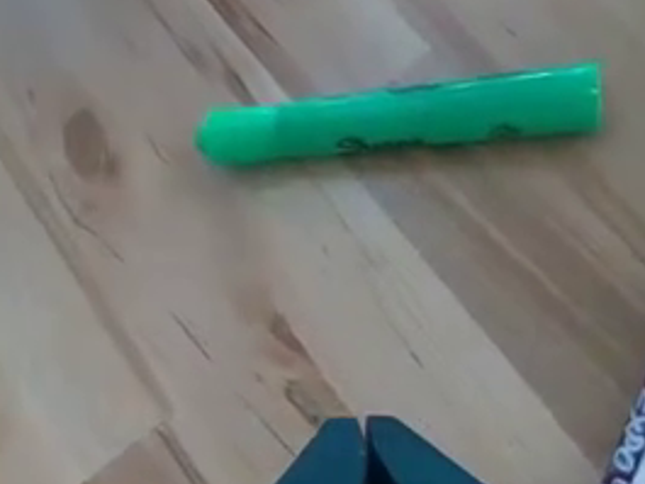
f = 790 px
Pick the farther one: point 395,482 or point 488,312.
Farther: point 488,312
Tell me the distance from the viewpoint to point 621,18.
Maybe 24.2 centimetres.
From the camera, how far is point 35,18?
Around 31.2 centimetres.
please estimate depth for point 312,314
That's 23.9 centimetres.
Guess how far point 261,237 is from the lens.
Maybe 25.3 centimetres.
